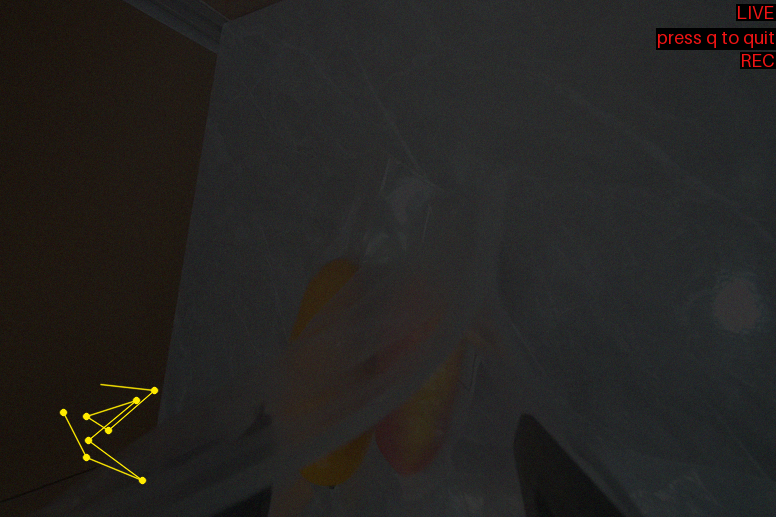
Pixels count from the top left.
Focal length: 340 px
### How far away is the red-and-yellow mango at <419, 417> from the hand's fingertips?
135 millimetres

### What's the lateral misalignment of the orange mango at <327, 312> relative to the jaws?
59 millimetres left

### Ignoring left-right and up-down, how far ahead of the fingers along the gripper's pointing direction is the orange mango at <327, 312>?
165 millimetres

